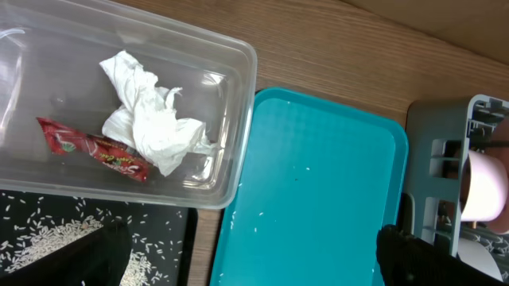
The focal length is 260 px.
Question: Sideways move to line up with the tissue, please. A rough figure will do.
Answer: left by 13 centimeters

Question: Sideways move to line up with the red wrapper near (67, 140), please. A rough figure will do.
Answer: left by 22 centimeters

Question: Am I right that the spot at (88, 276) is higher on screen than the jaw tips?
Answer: no

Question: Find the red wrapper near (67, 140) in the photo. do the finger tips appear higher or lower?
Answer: lower

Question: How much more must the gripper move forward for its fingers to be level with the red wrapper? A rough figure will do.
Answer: about 20 centimeters

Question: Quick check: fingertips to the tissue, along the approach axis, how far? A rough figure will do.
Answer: about 21 centimeters

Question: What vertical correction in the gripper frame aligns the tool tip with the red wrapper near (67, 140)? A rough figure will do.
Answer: down by 6 centimeters

